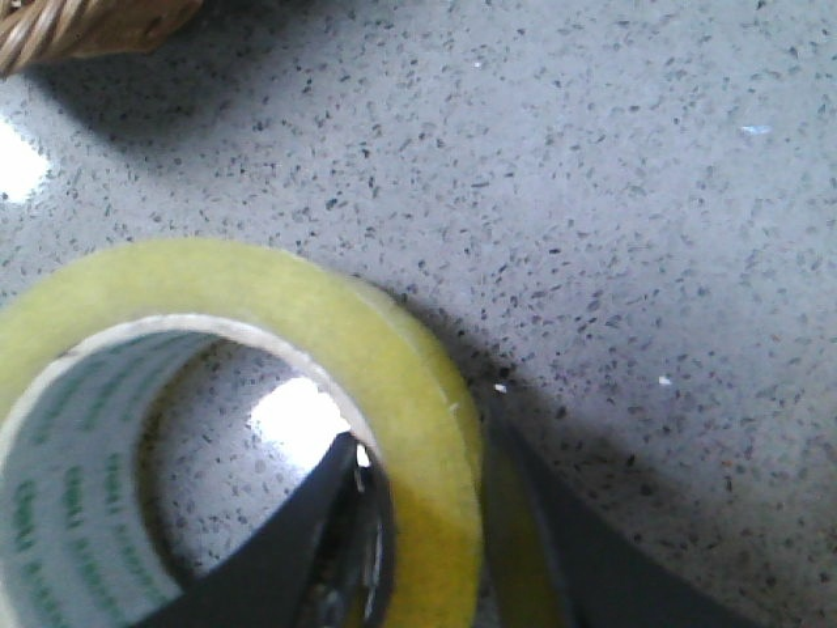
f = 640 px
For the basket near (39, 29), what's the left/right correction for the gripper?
78 millimeters left.

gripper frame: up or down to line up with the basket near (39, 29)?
Up.

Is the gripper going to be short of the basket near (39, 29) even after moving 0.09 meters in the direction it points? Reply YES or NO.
NO.

